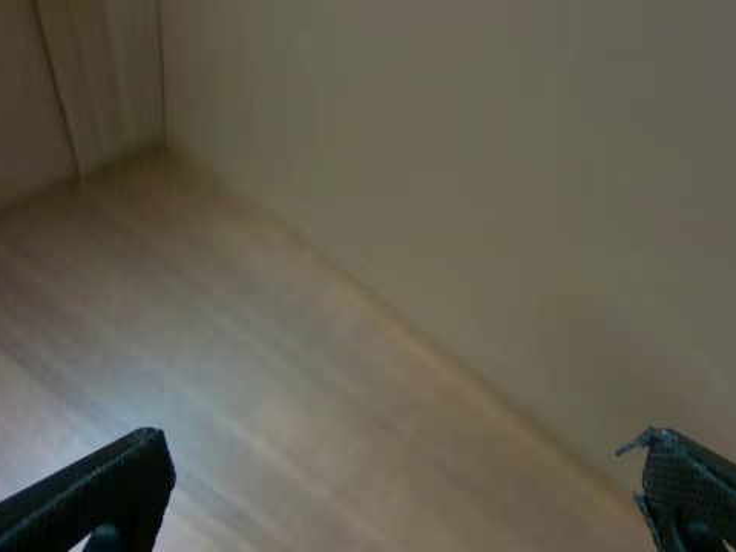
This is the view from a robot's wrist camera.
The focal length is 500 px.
Looking at this photo, what's the depth of the spot at (707, 98) in inches? Return JSON.
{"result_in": 10.6}

Any idea how far the spot at (20, 180) is from the spot at (422, 391) in inches? Return JSON.
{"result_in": 17.9}

Not the pixel distance, the real one: how far is the spot at (285, 206) from the spot at (353, 243) in inches? Return JSON.
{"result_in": 3.8}

How far back from the lens is the spot at (353, 243) in inches? Return JSON.
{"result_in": 21.1}

How far does the spot at (20, 180) lie from the point of view of this shot in inches? Return JSON.
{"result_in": 20.6}

Quick one: depth of the spot at (422, 391) in inches? Return JSON.
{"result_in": 20.2}

How far away does the spot at (272, 333) sit from the point where this was shot in inches? Return JSON.
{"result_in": 20.2}

